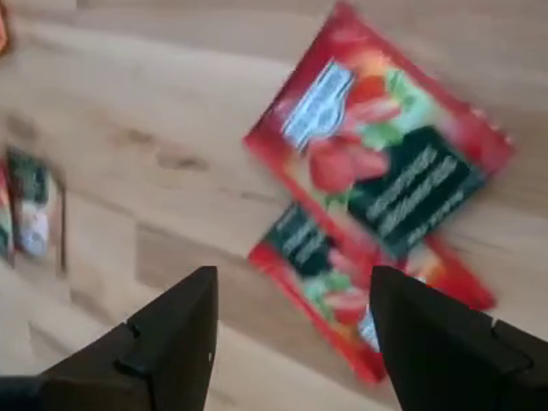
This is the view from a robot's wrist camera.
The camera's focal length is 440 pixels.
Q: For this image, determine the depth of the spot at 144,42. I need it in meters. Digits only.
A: 0.201
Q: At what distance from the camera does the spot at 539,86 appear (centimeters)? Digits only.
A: 12.9
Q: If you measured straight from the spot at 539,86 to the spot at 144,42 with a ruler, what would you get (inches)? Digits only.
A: 6.3
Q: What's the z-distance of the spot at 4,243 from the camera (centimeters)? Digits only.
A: 30.5
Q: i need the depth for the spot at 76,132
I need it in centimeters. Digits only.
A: 24.4
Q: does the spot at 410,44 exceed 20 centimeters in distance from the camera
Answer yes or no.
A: no
